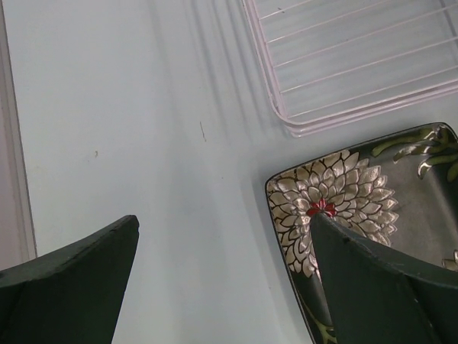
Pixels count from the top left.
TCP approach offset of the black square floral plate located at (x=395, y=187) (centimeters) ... 10.2
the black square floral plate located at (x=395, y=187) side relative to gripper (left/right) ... right
